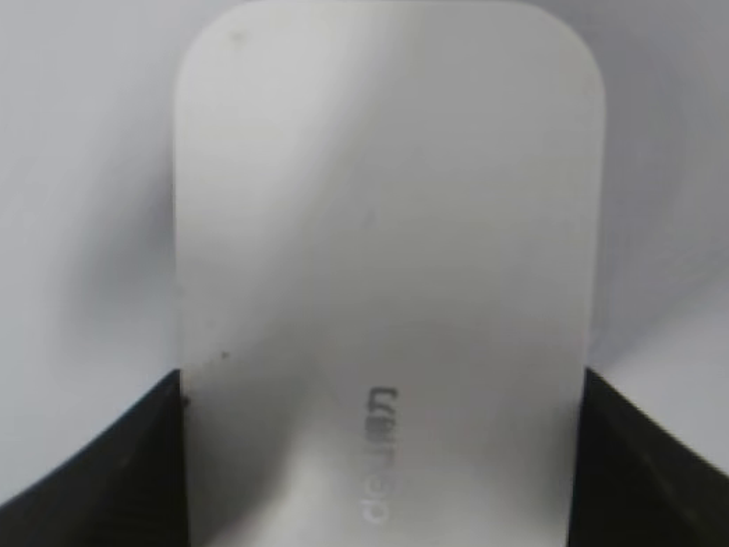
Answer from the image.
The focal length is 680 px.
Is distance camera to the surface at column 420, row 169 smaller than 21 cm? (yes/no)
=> yes
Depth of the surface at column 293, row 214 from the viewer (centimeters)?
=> approx. 11 cm
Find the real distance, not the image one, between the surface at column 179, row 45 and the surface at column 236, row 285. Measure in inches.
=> approx. 2 in
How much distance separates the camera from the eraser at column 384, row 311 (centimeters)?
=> approx. 11 cm
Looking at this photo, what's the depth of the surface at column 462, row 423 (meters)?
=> approx. 0.11 m
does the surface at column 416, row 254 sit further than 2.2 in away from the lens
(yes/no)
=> yes
